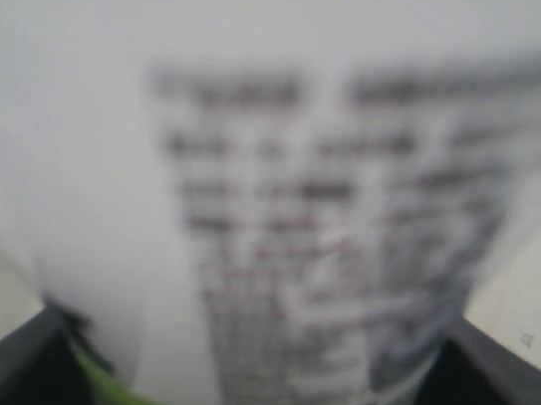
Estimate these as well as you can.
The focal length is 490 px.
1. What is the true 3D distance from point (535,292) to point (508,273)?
0.9 cm.
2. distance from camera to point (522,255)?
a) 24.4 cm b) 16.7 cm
b
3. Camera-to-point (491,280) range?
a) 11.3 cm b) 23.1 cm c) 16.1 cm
c
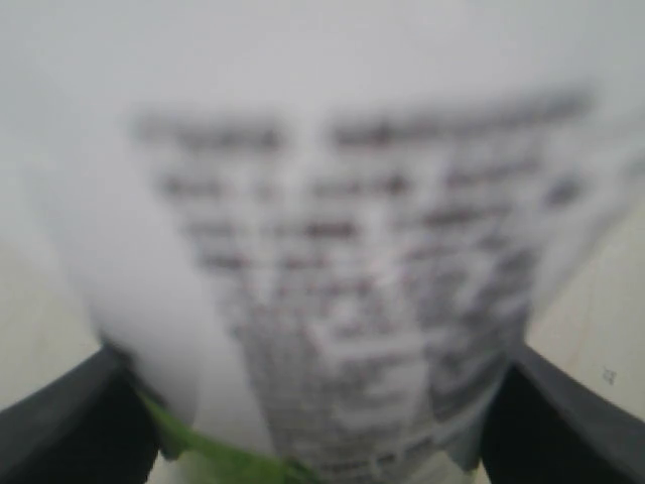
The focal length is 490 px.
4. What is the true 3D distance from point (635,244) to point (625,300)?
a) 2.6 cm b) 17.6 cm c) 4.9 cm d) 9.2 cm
a
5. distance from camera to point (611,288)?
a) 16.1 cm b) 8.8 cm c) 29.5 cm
a
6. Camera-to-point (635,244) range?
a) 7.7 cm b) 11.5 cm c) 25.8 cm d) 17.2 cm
d
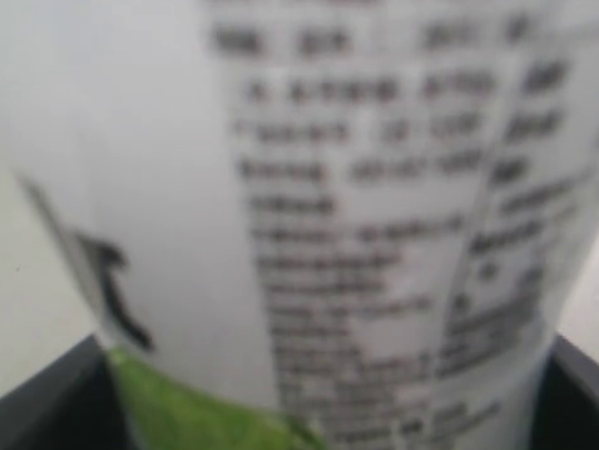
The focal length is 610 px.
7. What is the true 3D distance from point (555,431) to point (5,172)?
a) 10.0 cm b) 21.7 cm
b
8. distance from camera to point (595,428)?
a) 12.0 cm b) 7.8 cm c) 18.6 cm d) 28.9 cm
b
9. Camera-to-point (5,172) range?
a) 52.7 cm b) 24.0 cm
b
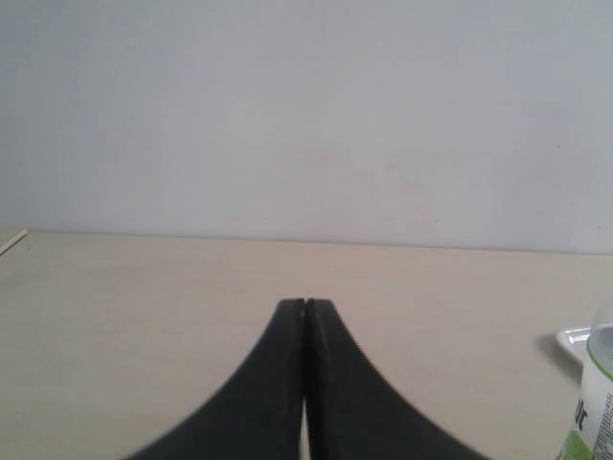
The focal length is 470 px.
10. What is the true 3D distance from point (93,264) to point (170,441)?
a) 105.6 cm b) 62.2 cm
b
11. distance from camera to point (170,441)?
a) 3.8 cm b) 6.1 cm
b
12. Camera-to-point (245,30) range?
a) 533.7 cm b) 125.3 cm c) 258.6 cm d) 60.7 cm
d
